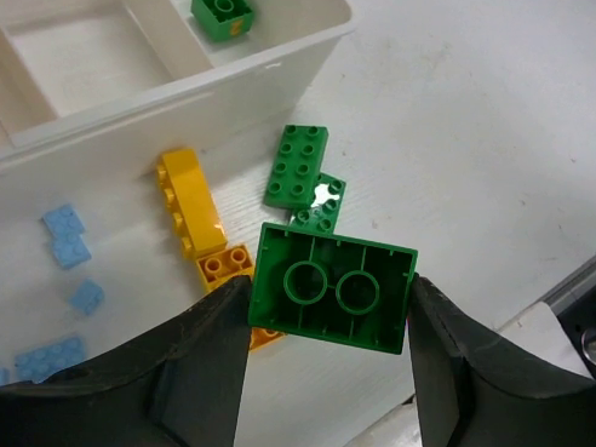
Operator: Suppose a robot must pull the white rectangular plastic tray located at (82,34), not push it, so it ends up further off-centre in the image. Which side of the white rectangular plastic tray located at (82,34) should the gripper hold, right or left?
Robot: left
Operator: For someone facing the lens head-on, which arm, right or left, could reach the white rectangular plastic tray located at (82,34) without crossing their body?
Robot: right
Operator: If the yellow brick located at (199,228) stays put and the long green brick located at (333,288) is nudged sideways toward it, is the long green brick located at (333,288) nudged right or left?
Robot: left
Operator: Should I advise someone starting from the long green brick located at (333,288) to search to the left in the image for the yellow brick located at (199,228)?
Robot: yes
